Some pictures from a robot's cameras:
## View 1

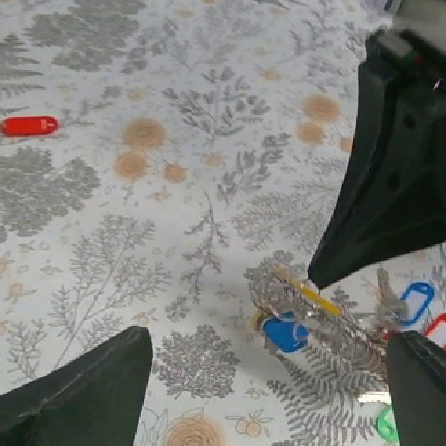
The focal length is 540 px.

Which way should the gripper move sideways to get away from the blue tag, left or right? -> Left
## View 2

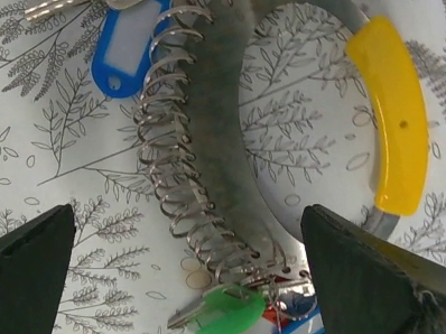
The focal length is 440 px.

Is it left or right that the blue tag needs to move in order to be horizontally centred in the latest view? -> Right
